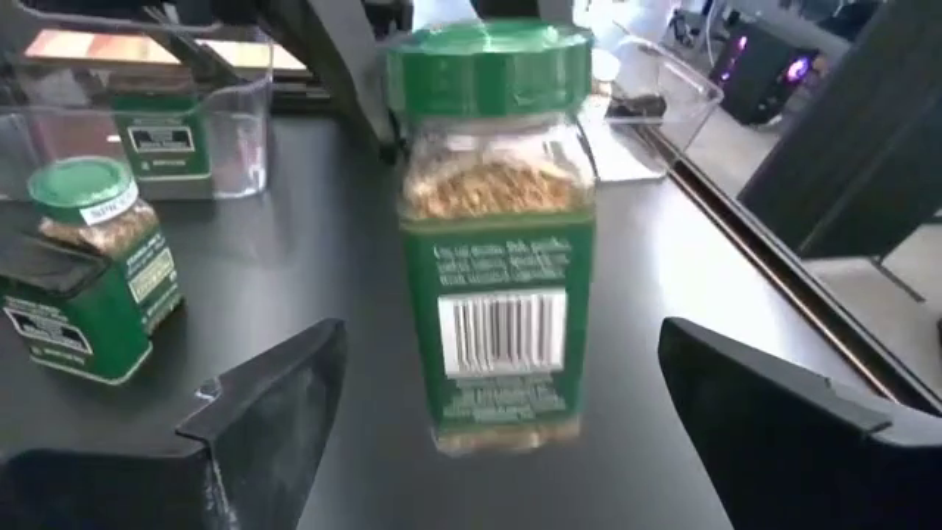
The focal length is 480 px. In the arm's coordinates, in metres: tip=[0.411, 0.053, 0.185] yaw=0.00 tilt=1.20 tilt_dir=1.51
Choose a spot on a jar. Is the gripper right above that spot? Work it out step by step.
Jar: at (493, 221)
Going straight down, the gripper lands at: (514, 343)
Error right in the picture ≈ -0.010 m
Error up in the picture ≈ 0.007 m
Picture right, in the arm's axes = (cos(yaw), sin(yaw)) = (cos(0.00), sin(0.00)) = (1.000, 0.000)
Picture up, in the arm's axes = (-sin(yaw), cos(yaw)) = (0.000, 1.000)
Move = error right * picture right + error up * picture up = -0.010 * (1.000, 0.000) + 0.007 * (0.000, 1.000) = (-0.010, 0.007) m
Goal = tip + move = (0.411, 0.053) + (-0.010, 0.007) = (0.401, 0.060) m
Distance to move = sqrt((-0.010)^2 + 0.007^2) = 0.012 m
Lined up (within 0.02 m)? 0.012 < 0.02, so yes
